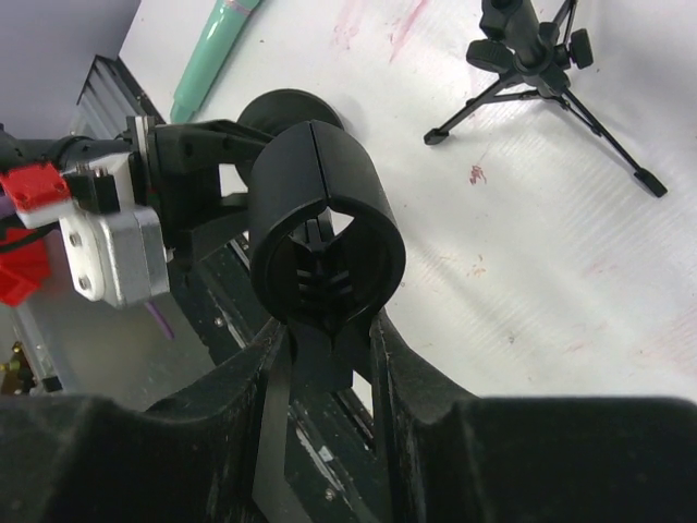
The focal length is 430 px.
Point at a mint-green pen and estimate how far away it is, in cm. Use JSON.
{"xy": [229, 16], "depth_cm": 46.8}
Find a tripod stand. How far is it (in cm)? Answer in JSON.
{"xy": [509, 24], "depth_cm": 19.0}
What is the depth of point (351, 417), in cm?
44.5
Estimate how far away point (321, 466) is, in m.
0.464
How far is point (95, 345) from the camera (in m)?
0.715
